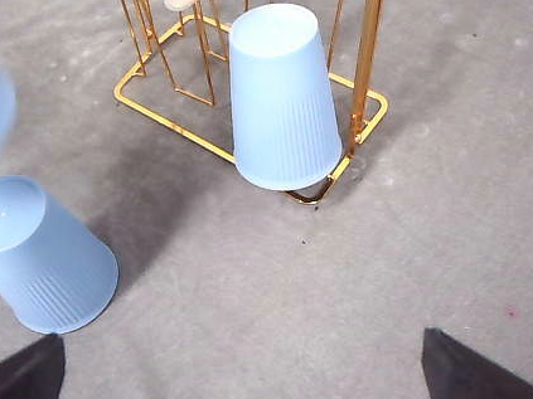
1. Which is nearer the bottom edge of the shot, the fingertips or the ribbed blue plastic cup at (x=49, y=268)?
The fingertips
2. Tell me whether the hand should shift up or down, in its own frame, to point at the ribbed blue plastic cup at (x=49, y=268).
Down
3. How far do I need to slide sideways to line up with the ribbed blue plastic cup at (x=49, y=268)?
Left by 0.125m
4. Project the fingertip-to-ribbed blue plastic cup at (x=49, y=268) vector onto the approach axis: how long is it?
Approx. 0.224m
